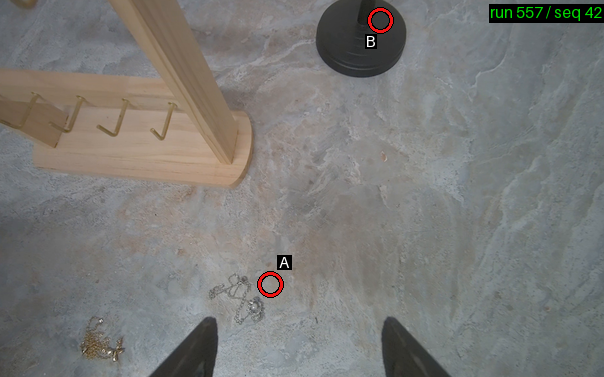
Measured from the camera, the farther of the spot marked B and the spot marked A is the spot marked B.
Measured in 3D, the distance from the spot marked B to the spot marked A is 334 millimetres.
